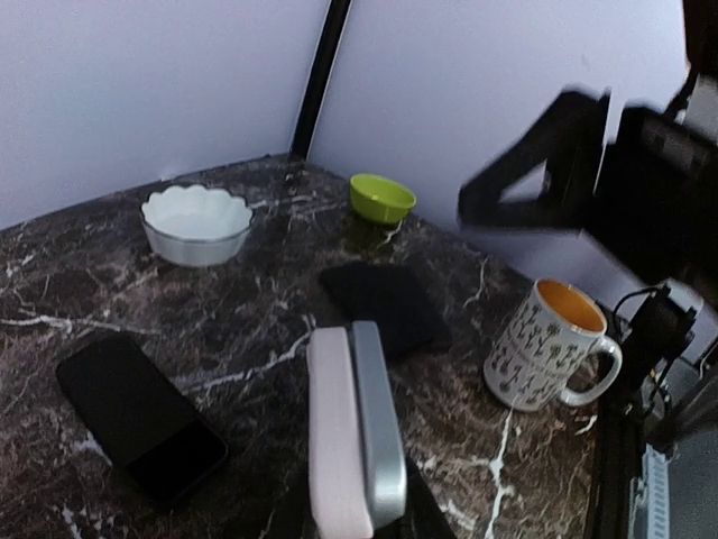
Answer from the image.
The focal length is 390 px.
**Question:** Say the depth of point x=561, y=35. Give it in centimeters. Number only.
**Answer:** 51.5

**Question:** Say the depth of point x=489, y=459. Give it in centimeters. Number only.
**Answer:** 30.3

**Question:** Say the depth of point x=523, y=151. Give it in centimeters. Number only.
**Answer:** 12.6

**Question:** Say the depth of point x=558, y=320. Give it in centimeters. Number only.
**Answer:** 30.3

**Question:** Say the depth of point x=72, y=186. Give it in centimeters. Number only.
**Answer:** 44.7

**Question:** Say the depth of point x=220, y=47. Give it in centimeters. Number only.
**Answer:** 54.6

**Question:** How far into the scene is point x=251, y=398, counting from the camera? Give it in centimeters. Number only.
**Answer:** 29.7

**Question:** Distance between point x=251, y=398 and point x=220, y=47 please
Give it in centimeters. Number only.
**Answer:** 55.4

